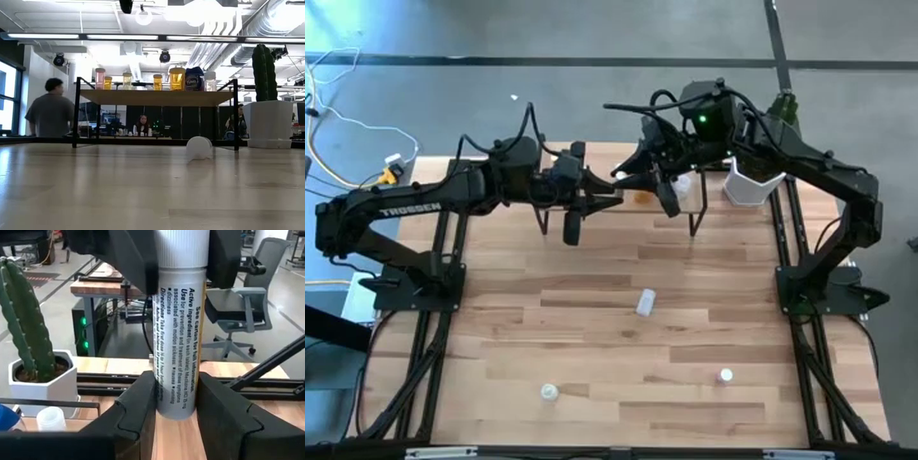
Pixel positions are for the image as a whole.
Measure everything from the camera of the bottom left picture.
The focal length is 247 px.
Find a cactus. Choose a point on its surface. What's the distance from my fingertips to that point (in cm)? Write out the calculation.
Where the fingertips would meet: pixel (180, 384), depth ≈ 11.0 cm
Cactus: pixel (23, 316), depth ≈ 45.8 cm
Ahead = object depth - fingertip depth = 45.8 - 11.0 = 34.8 cm
Right of the fingertips ≈ -26.1 cm
Down from the fingertips ≈ -6.5 cm
Distance = √(ahead² + right² + down²) = √(34.8² + (-26.1)² + (-6.5)²) = 44.0 cm
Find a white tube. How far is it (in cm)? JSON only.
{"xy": [174, 316], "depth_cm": 8.5}
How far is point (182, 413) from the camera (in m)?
0.10
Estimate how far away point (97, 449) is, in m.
0.03
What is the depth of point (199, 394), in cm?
9.6
